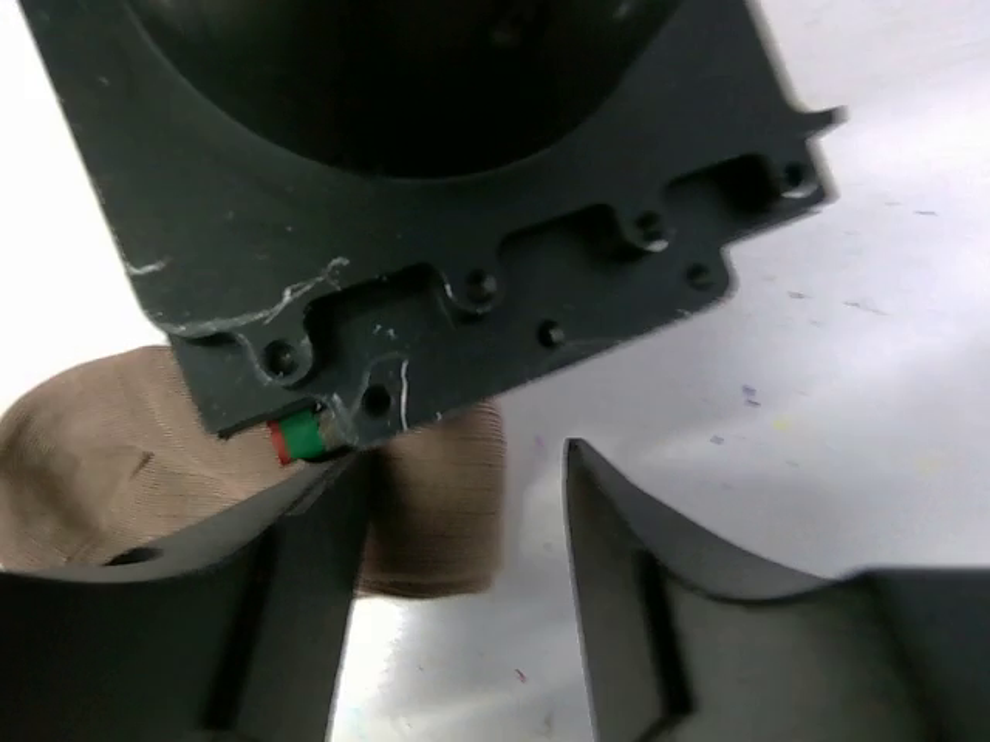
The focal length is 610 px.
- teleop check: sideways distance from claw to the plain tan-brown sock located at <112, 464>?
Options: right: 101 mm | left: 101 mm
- left: 101 mm
